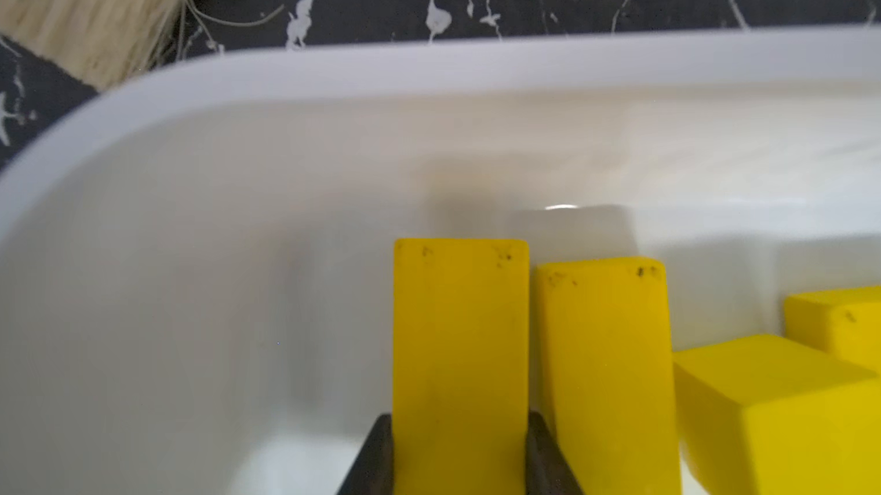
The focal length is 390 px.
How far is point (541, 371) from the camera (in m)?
0.096
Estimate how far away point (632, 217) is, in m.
0.103
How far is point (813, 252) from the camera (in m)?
0.104
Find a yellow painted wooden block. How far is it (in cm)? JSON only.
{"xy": [462, 281], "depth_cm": 8.3}
